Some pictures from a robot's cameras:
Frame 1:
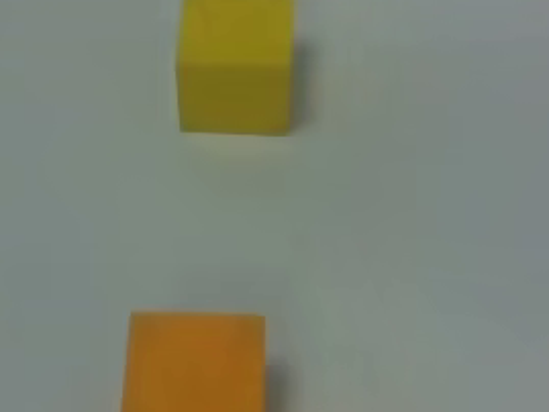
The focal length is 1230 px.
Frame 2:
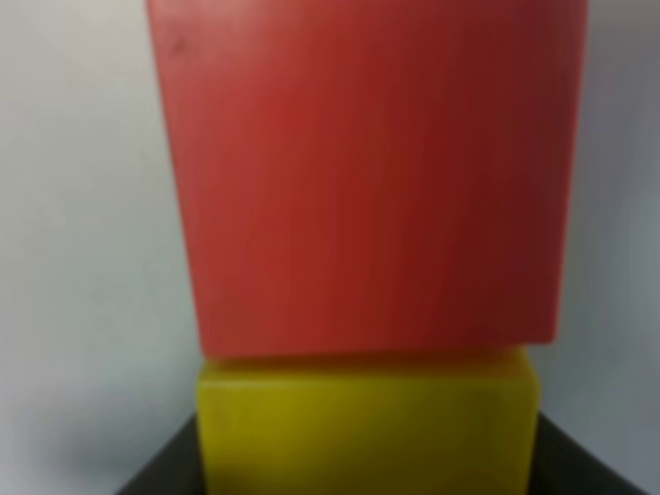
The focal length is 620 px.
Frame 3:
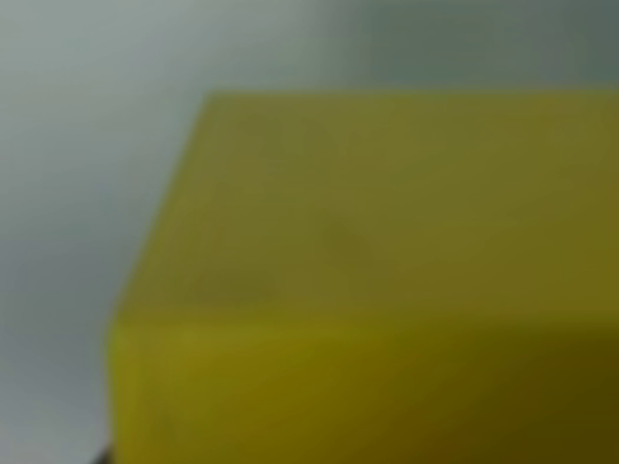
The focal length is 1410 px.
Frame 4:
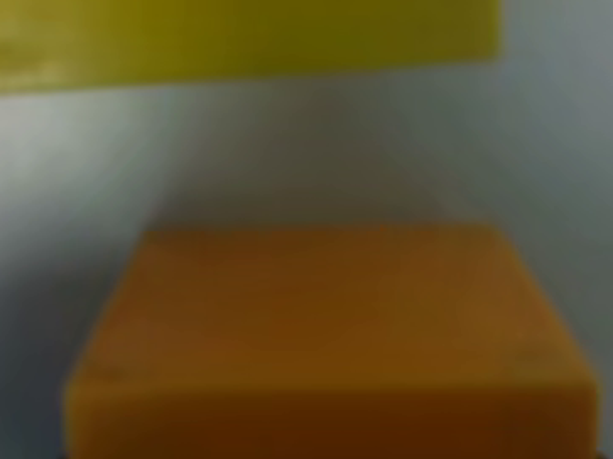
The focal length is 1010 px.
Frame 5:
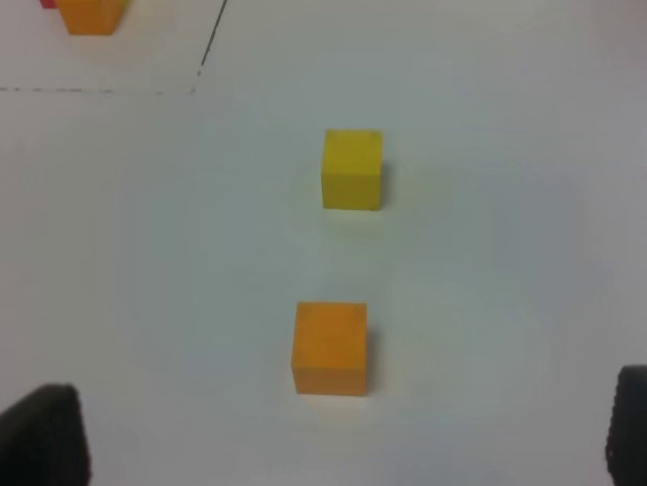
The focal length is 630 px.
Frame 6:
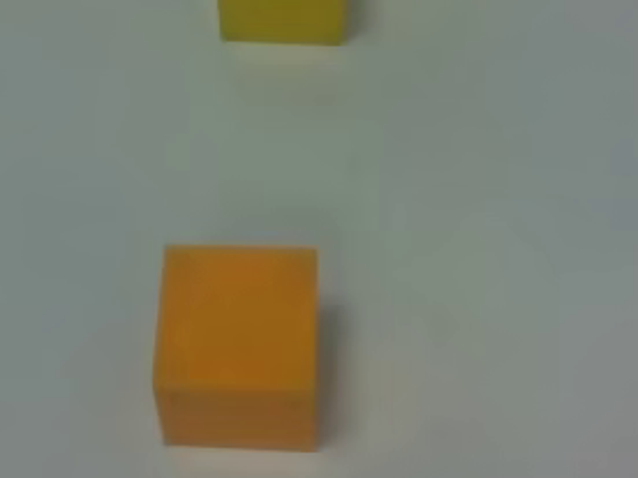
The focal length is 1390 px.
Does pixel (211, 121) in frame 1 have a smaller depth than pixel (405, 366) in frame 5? no
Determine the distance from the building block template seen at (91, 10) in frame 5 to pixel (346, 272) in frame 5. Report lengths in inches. around 13.6 inches
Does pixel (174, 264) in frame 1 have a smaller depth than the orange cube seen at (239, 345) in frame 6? no
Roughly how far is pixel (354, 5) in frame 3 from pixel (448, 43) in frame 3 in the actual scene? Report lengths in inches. around 0.4 inches
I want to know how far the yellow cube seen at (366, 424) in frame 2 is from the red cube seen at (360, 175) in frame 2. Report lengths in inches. around 1.3 inches
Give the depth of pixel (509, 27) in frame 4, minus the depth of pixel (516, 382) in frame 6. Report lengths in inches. -10.8 inches
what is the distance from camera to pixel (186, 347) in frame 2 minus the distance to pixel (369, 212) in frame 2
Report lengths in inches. around 1.6 inches
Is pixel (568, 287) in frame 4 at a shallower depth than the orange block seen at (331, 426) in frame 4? no
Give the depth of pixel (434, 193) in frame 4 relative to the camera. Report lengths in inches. around 4.5 inches
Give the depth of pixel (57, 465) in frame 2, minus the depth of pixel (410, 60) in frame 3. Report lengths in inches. -2.5 inches
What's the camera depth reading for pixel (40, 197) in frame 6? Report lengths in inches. around 16.4 inches
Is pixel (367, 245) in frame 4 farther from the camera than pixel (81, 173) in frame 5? no
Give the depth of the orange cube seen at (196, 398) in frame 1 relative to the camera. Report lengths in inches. around 13.8 inches
